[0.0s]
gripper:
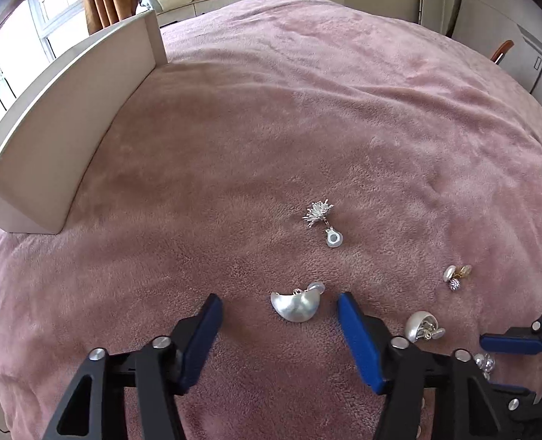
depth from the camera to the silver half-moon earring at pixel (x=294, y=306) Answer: Approximately 11 cm.
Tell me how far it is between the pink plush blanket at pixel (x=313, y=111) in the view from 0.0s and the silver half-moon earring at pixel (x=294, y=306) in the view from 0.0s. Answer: Approximately 15 cm.
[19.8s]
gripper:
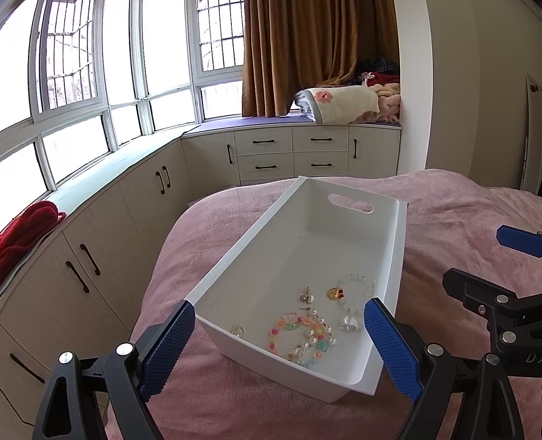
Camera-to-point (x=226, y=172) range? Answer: Approximately 149 cm.
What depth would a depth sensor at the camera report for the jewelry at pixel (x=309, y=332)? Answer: Approximately 26 cm.
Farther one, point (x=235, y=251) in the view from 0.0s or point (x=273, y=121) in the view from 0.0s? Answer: Point (x=273, y=121) in the view from 0.0s.
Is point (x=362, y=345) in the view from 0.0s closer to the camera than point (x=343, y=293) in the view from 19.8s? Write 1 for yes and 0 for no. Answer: 1
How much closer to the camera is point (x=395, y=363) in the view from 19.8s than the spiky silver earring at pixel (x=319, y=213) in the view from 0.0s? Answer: 7 cm.
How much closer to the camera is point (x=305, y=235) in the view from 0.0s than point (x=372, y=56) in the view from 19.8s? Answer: 124 cm.
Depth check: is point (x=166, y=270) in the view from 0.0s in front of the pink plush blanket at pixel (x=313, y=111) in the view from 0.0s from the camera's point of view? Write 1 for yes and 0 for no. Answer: 1
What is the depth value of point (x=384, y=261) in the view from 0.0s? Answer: Approximately 12 cm.
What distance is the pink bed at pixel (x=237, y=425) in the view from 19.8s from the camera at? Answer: Approximately 17 cm.
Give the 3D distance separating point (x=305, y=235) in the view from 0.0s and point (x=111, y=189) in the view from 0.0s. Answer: Approximately 15 cm.
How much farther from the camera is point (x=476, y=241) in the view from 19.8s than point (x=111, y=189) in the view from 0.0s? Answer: 18 cm.
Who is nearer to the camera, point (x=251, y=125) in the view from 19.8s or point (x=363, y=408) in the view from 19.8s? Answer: Point (x=363, y=408) in the view from 19.8s.
